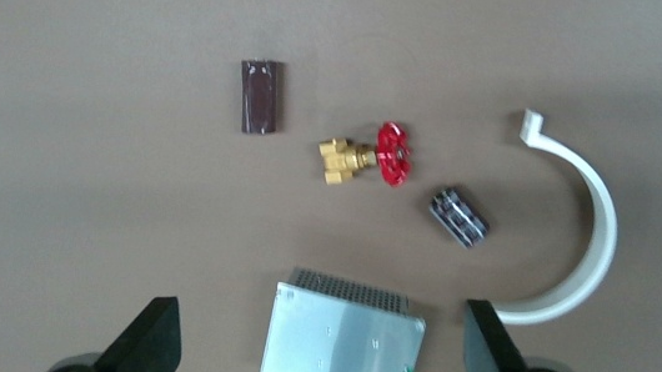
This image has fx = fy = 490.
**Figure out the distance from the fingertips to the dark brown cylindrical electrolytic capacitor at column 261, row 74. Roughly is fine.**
27 cm

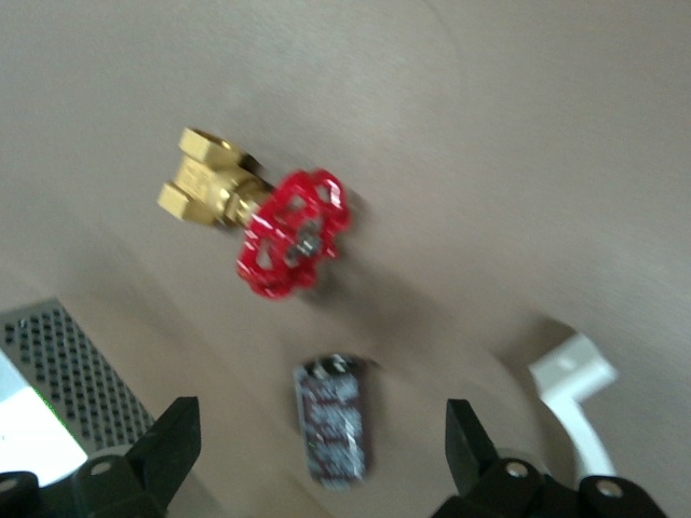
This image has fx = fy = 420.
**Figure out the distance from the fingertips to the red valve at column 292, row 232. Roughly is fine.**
8 cm

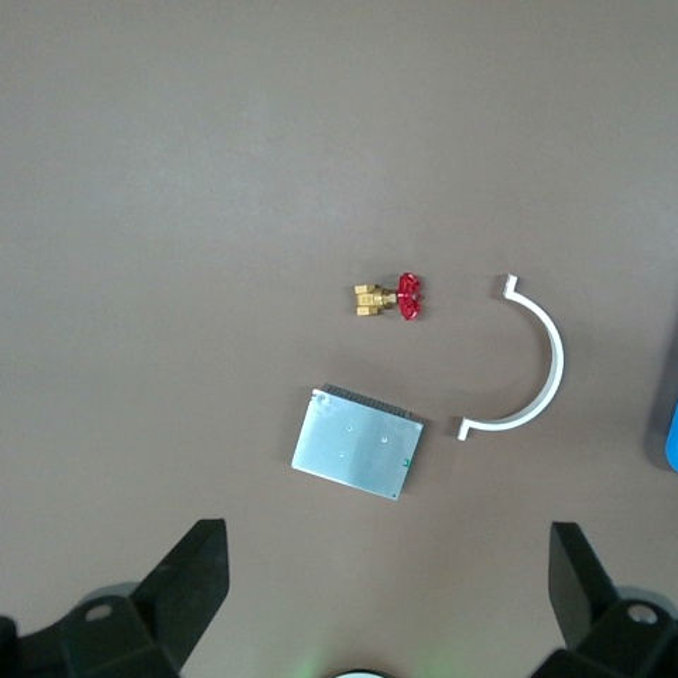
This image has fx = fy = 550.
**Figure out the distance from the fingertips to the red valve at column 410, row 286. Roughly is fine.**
45 cm

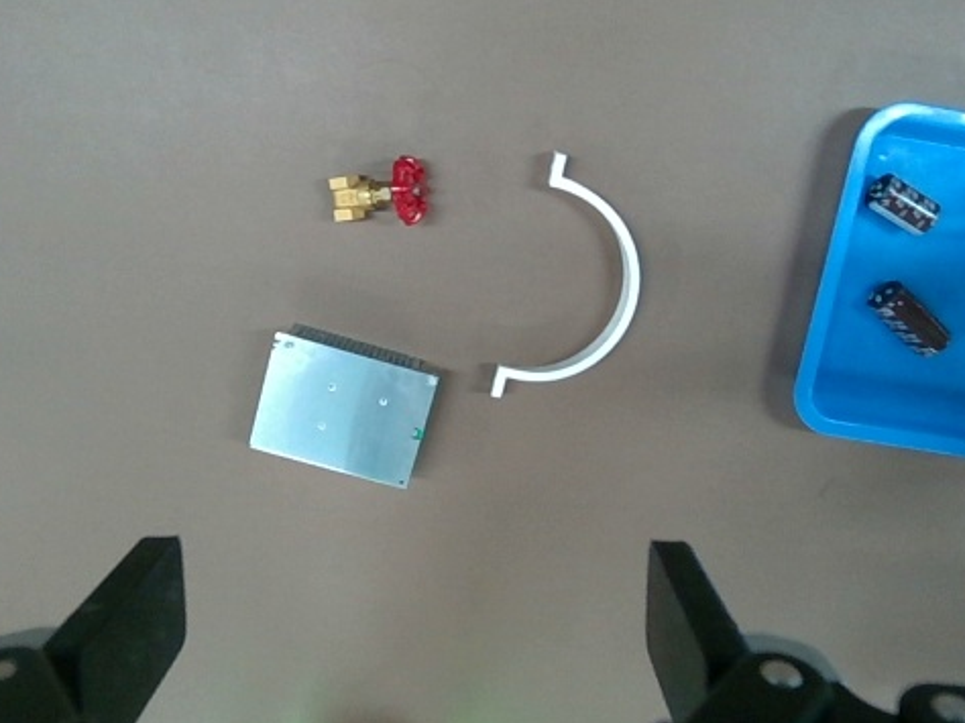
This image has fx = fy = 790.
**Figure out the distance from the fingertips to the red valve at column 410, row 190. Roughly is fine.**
44 cm

